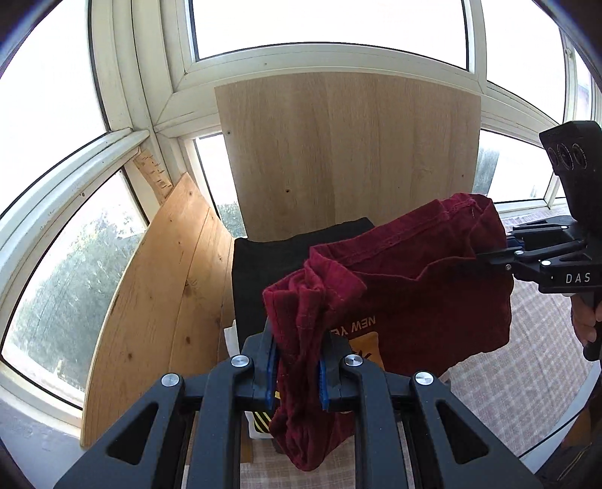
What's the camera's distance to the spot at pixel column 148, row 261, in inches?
10 in from the camera.
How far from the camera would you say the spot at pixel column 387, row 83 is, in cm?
The camera is 30 cm from the spot at pixel column 387, row 83.
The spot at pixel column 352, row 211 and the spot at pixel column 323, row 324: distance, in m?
Roughly 0.39 m in a straight line.
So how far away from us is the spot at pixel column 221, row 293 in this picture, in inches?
15 in from the camera.
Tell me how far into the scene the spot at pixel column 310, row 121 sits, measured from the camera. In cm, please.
34 cm, roughly.
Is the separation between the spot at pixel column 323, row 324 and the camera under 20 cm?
Yep
